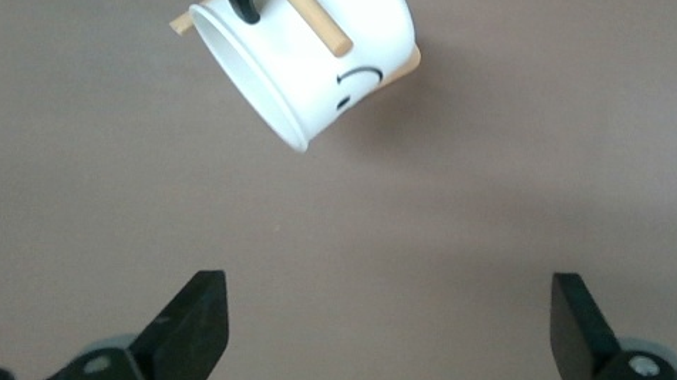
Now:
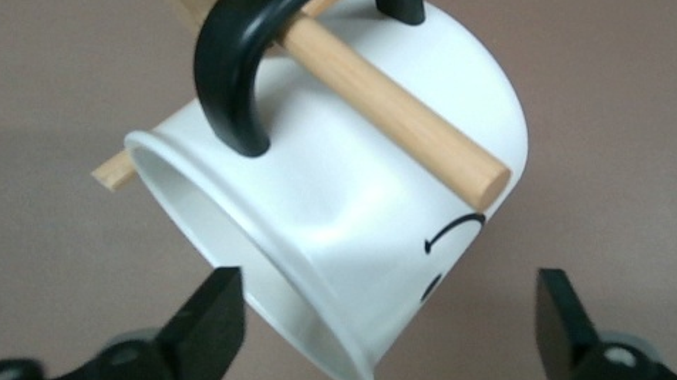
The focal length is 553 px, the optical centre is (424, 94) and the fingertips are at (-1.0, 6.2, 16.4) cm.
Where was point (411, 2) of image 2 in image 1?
out of view
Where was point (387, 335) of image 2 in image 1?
[317, 121]
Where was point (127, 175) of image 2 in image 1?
[188, 27]
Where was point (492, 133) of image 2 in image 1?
[381, 24]
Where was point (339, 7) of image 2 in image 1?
out of view
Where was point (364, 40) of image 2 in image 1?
out of view
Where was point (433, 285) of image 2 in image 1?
[345, 101]
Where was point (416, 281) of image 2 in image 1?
[334, 95]
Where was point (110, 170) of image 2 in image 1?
[179, 22]
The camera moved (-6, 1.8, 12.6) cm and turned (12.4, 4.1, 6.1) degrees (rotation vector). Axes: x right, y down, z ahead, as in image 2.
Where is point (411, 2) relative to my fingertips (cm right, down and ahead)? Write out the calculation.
In image 1: out of view, so can't triangulate
Estimated depth ≈ 14.8 cm
Right of the camera = (x - centre x) * depth / focal length = (411 - 424) * 14.8 / 553 = -0.3 cm
Down from the camera = (y - centre y) * depth / focal length = (2 - 94) * 14.8 / 553 = -2.5 cm
From the fingertips = (right, down, depth) - fingertips = (-0.3, -2.5, 14.8) - (-1.0, 6.2, 16.4) = (0.7, -8.7, -1.6) cm
Between the fingers? no
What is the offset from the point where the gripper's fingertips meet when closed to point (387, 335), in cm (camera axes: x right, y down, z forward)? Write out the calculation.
In image 1: (317, 121)
Lens distortion: small
Corrected for the turn = (317, 121) rotated by (-12.4, -4.1, -6.1) degrees = (281, 260)
Parallax in x = 281 - 387 = -106 px
Pixels from centre = 281 - 424 = -143 px
Depth = (focal length * move right - pixels from centre * move ahead) / parallax = (553 * (-6) - (-143) * 12.6) / (-106) = (-3318 - (-1801.8)) / (-106) = -1516.2 / (-106) = 14.3 cm
Right of the camera = (x - centre x) * depth / focal length = (387 - 424) * 14.3 / 553 = -1.0 cm
Down from the camera = (y - centre y) * depth / focal length = (335 - 94) * 14.3 / 553 = 6.2 cm
From the fingertips = (right, down, depth) - fingertips = (-1.0, 6.2, 14.3) - (-1.0, 6.2, 16.4) = (0.0, 0.0, -2.1) cm
Between the fingers? yes
